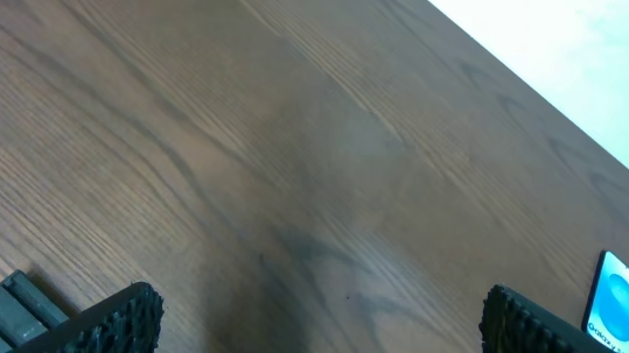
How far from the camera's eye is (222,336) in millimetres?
325

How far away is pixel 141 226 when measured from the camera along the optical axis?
1.130 feet

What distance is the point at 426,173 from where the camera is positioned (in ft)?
1.626

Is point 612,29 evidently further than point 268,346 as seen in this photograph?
Yes

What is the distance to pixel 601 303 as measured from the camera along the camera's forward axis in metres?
0.488

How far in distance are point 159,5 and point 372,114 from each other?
0.305m

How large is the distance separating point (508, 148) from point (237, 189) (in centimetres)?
43.1

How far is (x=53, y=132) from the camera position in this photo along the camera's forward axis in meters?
0.356

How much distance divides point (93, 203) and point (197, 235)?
94 millimetres

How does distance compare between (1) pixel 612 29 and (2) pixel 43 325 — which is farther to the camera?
(1) pixel 612 29

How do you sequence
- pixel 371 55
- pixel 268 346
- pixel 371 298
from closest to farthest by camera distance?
pixel 268 346 < pixel 371 298 < pixel 371 55

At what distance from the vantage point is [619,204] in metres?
0.617

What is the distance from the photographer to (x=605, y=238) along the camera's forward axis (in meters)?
0.564

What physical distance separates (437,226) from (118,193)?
0.350m

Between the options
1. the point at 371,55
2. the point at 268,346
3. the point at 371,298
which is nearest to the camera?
the point at 268,346

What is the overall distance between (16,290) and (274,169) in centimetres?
24.0

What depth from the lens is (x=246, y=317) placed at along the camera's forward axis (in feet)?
1.112

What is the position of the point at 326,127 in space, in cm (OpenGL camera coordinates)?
(1.5, 6.1, -47.2)

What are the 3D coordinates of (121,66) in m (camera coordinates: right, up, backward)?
(-0.209, 0.119, -0.412)

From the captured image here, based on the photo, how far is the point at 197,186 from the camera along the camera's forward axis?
0.379m

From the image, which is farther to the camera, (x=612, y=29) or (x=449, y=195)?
(x=612, y=29)

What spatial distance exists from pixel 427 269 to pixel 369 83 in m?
0.269

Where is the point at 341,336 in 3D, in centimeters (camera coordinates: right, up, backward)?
(2.5, -15.1, -35.9)
